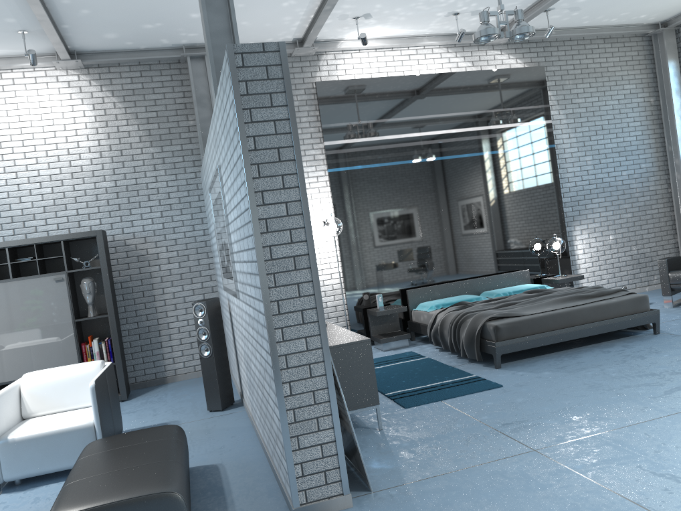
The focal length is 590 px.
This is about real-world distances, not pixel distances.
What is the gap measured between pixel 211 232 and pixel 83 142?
1912 mm

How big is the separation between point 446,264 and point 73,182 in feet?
15.8

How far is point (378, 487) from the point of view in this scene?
3.38 meters

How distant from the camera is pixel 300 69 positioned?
7.75m

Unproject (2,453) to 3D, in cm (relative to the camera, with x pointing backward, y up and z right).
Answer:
(-419, -140, -239)

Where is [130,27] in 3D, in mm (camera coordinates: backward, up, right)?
(-6341, 2439, -2249)

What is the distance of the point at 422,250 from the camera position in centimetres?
799

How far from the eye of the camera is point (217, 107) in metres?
4.01

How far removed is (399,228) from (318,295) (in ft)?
16.0

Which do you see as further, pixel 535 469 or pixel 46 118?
pixel 46 118

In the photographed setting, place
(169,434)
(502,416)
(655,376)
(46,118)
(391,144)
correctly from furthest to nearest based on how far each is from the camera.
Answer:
(391,144), (46,118), (655,376), (502,416), (169,434)

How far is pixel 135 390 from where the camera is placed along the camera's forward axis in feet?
23.3

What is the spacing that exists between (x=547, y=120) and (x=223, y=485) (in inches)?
273

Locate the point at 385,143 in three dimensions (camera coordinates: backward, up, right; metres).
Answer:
(-7.88, 1.48, 0.60)

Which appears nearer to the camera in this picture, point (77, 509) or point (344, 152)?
point (77, 509)

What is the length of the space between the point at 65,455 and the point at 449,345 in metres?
3.83

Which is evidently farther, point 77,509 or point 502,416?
point 502,416

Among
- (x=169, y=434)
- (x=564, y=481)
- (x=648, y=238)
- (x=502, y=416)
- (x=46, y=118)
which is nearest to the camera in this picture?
(x=564, y=481)

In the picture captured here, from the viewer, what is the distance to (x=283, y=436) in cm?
309

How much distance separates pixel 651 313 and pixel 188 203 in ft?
17.6

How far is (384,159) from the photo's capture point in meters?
7.87

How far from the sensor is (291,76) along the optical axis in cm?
771

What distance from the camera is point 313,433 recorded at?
124 inches
